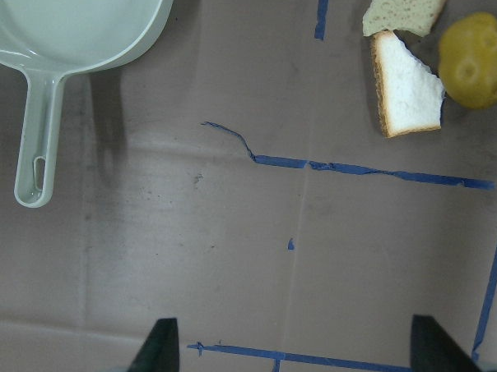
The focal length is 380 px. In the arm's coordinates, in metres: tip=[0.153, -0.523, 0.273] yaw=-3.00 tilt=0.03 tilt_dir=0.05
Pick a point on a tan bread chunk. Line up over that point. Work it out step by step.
Tan bread chunk: pixel (403, 12)
Going straight down, the gripper lands at: (284, 211)
Gap right in the picture ≈ 0.127 m
Gap up in the picture ≈ 0.207 m
Picture right, in the arm's axes = (cos(yaw), sin(yaw)) = (cos(-3.00), sin(-3.00)) = (-0.990, -0.141)
Picture up, in the arm's axes = (-sin(yaw), cos(yaw)) = (0.141, -0.990)
Move = gap right * picture right + gap up * picture up = 0.127 * (-0.990, -0.141) + 0.207 * (0.141, -0.990) = (-0.097, -0.223) m
Target = tip + move = (0.153, -0.523) + (-0.097, -0.223) = (0.056, -0.746) m
Length of the move = sqrt((-0.097)^2 + (-0.223)^2) = 0.243 m
Already lined up (within 0.02 m)? 0.243 >= 0.02, so no
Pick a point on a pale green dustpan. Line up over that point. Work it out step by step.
Pale green dustpan: pixel (74, 24)
Going straight down, the gripper lands at: (284, 211)
Gap right in the picture ≈ -0.222 m
Gap up in the picture ≈ 0.212 m
Picture right, in the arm's axes = (cos(yaw), sin(yaw)) = (cos(-3.00), sin(-3.00)) = (-0.990, -0.141)
Picture up, in the arm's axes = (-sin(yaw), cos(yaw)) = (0.141, -0.990)
Move = gap right * picture right + gap up * picture up = -0.222 * (-0.990, -0.141) + 0.212 * (0.141, -0.990) = (0.250, -0.179) m
Target = tip + move = (0.153, -0.523) + (0.250, -0.179) = (0.403, -0.702) m
Length of the move = sqrt(0.250^2 + (-0.179)^2) = 0.307 m
Already lined up (within 0.02 m)? 0.307 >= 0.02, so no
